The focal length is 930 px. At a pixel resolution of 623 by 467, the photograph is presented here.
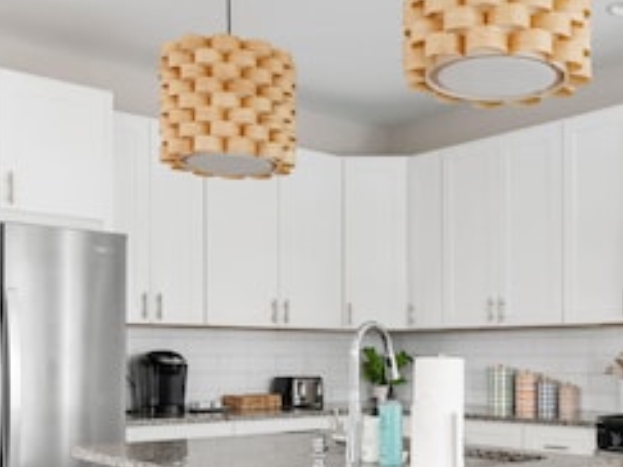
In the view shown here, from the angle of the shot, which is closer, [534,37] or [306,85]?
[534,37]

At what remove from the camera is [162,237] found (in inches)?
196

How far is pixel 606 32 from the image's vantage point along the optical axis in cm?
433

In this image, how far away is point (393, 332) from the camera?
229 inches

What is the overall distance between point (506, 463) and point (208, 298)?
2870mm

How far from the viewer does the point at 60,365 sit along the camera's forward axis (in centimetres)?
412

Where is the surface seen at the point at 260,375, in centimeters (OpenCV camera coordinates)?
(-29, 85, 560)

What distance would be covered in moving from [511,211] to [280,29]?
4.76ft

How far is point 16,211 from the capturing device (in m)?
4.30

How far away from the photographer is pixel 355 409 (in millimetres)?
2435

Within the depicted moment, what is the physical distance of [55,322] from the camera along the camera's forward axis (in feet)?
13.6

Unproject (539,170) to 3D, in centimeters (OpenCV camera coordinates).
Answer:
(117, -33, 473)

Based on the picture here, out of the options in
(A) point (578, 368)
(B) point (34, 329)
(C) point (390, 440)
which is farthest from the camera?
(A) point (578, 368)

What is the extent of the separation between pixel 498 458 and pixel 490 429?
209 cm

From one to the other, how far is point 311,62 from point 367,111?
38.3 inches

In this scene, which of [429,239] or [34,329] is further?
[429,239]

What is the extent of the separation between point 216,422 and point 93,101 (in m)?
1.60

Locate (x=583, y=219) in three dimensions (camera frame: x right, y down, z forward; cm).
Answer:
(133, -8, 447)

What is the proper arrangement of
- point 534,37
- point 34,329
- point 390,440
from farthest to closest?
1. point 34,329
2. point 390,440
3. point 534,37

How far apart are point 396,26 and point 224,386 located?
2.25 meters

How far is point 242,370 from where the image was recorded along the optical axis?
5540mm

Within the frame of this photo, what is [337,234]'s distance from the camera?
5.52 m

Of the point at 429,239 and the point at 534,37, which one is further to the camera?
the point at 429,239
